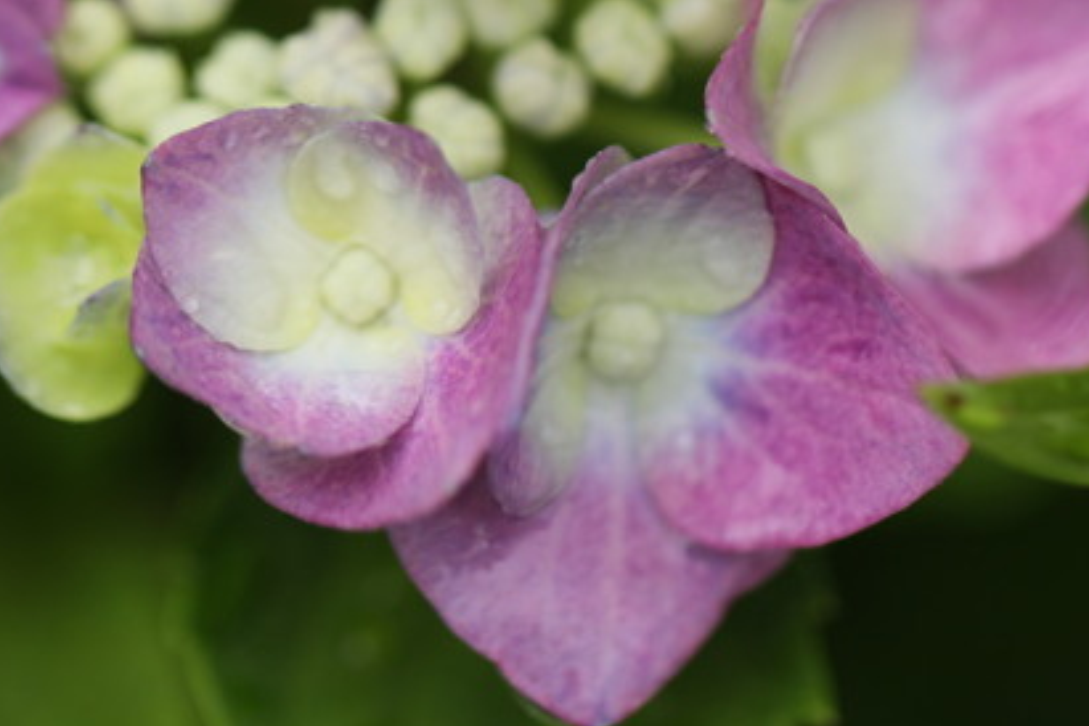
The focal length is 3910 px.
(1) camera to the pink petal at [960, 99] distance pls
(A) 17.1cm
(B) 9.7cm
Solution: A
(2) Guess how far the hydrangea flower at [406, 67] is from the lens.
(A) 16.8cm
(B) 8.7cm
Solution: A
(3) Can you tell how far the green flower bud at [62, 276] is from the camera?
(A) 27.8cm
(B) 9.6cm
(C) 16.3cm
Solution: C
(4) For the log: distance between the pink petal at [960, 99] and pixel [290, 398]?
(A) 3.3cm
(B) 7.0cm
(C) 32.7cm
(D) 15.1cm
Solution: A
(5) Along the viewing direction, how far away is pixel [650, 255]?
(A) 24.9cm
(B) 16.0cm
Solution: B
(6) Give me the range from the camera to pixel [290, 398].
(A) 15.8cm
(B) 27.3cm
(C) 47.1cm
(D) 9.1cm
Solution: A
